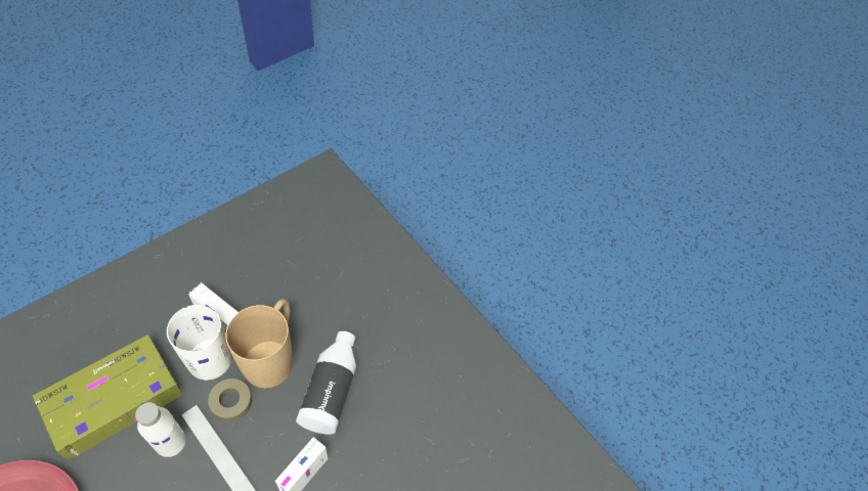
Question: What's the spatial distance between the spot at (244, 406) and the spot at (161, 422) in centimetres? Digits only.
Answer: 13.9

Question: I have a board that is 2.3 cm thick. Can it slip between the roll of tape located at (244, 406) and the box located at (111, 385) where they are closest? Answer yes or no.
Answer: Yes

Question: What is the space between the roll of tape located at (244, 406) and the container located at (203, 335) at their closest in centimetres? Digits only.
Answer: 1.7

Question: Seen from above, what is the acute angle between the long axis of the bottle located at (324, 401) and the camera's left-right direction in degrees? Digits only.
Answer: 77

